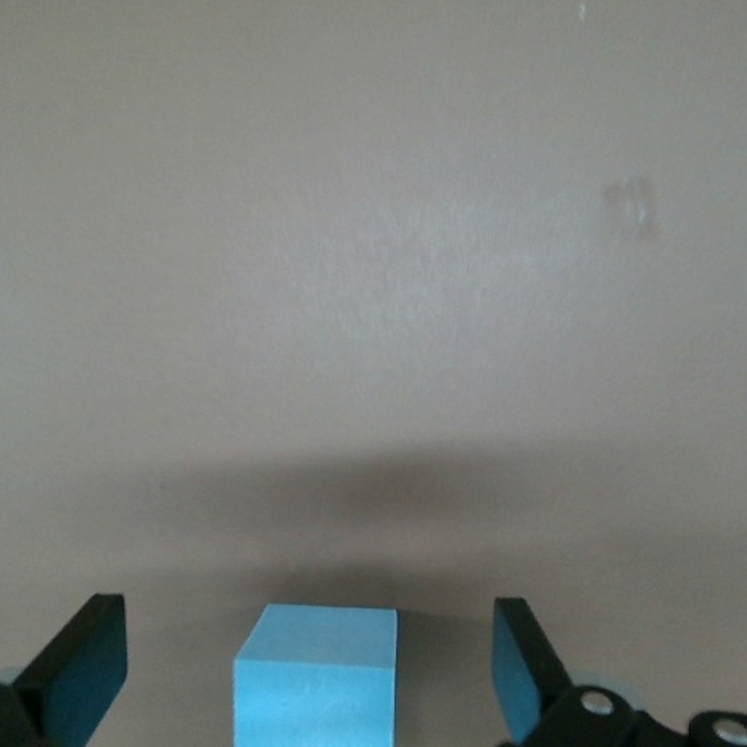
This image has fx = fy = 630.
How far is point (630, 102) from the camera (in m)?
0.273
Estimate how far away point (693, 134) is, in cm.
27.2
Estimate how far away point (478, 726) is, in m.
0.285
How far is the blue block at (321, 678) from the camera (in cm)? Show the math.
True size ≈ 6.0 cm
Opposite edges: (234, 678), (396, 678)
Size in the image = 396 − 234 = 162 px
Distance = focal length × true size ÷ size in the image = 630 × 6.0 ÷ 162 = 23.3 cm
